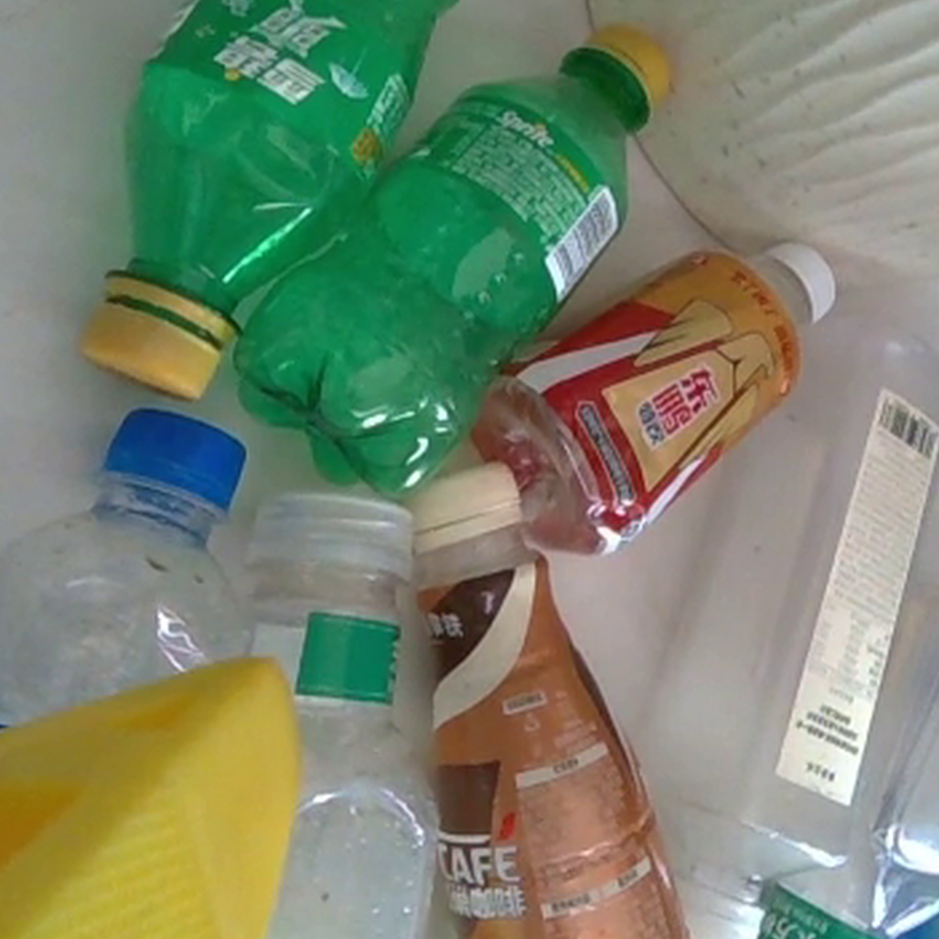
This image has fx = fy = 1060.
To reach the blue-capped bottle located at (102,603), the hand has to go left.
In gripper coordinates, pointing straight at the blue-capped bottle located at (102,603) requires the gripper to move down.
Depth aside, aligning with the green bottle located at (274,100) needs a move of 8.1 cm left and 1.3 cm up.
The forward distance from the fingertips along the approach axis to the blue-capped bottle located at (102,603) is 10.0 cm.
